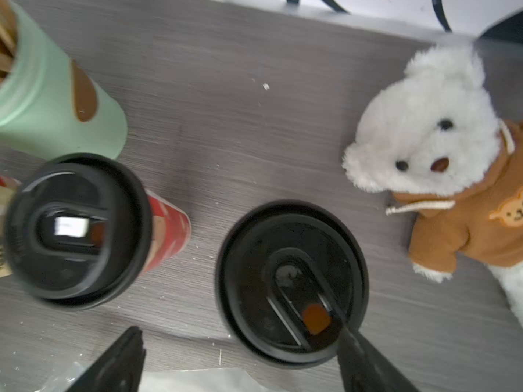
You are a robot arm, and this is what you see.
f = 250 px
Is the lid near (291, 266) located at the right of the gripper, in this picture? (yes/no)
Yes
From fingertips to the mint-green cup, what's the distance?
Approx. 242 mm
What's the camera depth reading for the lid near (291, 266)?
Approx. 132 mm
